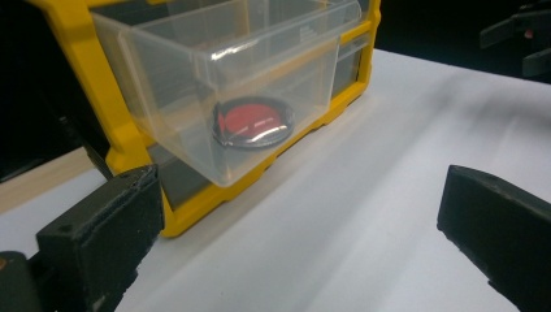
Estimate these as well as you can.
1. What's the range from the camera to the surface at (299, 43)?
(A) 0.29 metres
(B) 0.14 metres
(B)
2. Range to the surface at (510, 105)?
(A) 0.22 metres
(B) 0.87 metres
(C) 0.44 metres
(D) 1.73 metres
(C)
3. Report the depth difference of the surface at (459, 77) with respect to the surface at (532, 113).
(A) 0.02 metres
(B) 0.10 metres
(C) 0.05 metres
(B)
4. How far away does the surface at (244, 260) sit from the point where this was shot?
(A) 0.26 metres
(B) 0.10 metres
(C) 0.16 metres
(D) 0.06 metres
(A)
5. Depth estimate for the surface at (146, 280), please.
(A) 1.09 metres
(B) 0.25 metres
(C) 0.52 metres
(B)
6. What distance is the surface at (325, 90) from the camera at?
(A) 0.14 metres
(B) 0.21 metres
(B)
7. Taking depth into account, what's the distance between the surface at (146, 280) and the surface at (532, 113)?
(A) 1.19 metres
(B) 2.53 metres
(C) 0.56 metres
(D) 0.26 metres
(C)
